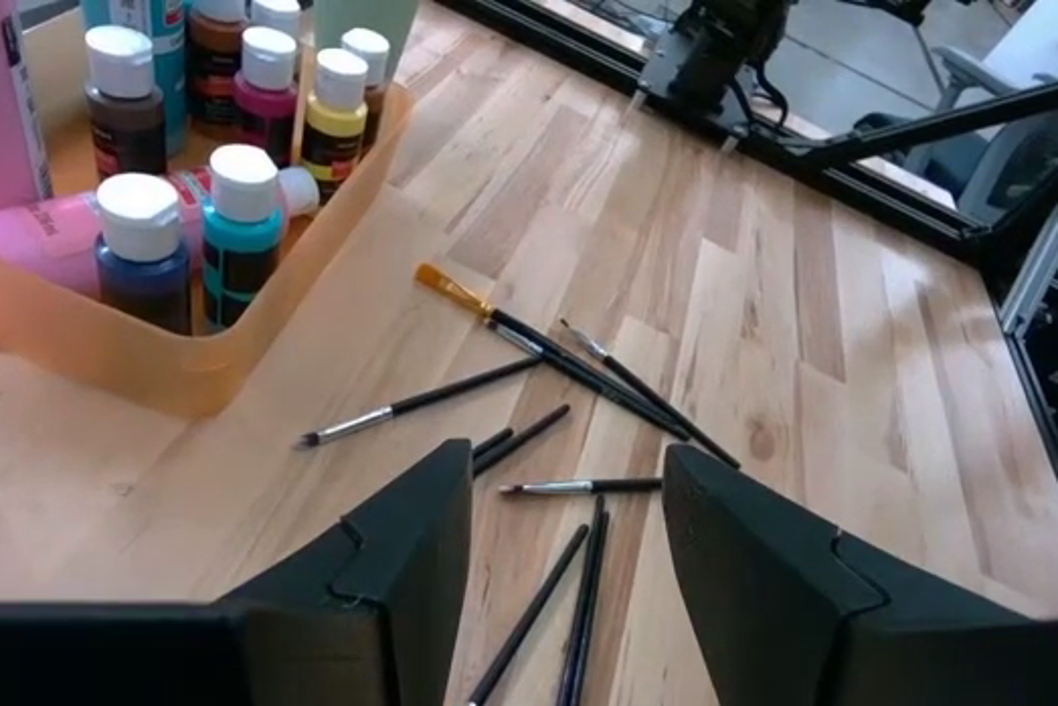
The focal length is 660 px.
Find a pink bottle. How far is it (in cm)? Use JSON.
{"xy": [261, 81], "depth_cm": 34.6}
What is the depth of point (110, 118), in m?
0.31
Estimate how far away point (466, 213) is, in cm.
47.2
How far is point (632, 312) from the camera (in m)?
0.46
